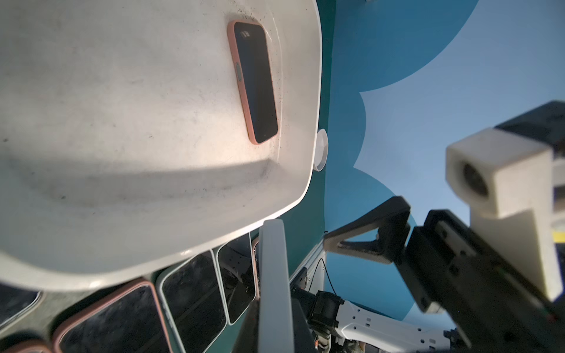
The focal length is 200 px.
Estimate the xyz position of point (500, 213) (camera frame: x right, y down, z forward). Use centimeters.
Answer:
(9.6, 0.9, 8.5)

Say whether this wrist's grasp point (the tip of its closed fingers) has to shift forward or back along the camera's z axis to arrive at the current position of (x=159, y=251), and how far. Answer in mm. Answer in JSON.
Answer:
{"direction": "forward", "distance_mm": 57}

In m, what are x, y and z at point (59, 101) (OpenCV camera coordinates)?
(-0.151, -0.059, 0.136)

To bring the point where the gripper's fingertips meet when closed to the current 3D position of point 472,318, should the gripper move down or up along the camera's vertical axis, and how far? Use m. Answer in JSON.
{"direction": "down", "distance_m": 0.024}

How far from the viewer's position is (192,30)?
0.675 ft

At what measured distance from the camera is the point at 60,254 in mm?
116

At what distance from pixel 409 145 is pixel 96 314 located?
2.340ft

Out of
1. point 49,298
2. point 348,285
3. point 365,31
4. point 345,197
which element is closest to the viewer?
point 49,298

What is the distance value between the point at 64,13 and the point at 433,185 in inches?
29.64

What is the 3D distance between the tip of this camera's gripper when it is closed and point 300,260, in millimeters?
508

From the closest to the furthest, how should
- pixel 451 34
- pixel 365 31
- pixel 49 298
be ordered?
pixel 49 298
pixel 451 34
pixel 365 31

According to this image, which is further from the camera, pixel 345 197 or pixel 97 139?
pixel 345 197

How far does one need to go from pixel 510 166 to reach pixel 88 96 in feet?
0.833

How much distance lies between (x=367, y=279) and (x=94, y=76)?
0.869m

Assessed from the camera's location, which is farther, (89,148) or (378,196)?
(378,196)

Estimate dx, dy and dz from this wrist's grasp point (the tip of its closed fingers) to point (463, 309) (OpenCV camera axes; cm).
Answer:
(12.3, 2.3, 3.6)

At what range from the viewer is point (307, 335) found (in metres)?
0.068

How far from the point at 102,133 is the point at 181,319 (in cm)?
21.3

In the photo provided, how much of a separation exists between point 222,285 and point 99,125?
9.48 inches

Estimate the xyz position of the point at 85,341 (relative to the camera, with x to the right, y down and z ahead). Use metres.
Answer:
(-0.163, 0.119, 0.166)

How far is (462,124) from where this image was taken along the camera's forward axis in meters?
0.513

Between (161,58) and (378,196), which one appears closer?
(161,58)

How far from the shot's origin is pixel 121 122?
16.8 cm

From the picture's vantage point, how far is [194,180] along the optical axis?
23.7 centimetres

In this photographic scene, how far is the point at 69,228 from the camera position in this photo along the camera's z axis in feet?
0.473

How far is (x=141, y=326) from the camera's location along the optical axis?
0.204 metres

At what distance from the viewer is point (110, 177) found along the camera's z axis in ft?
0.551
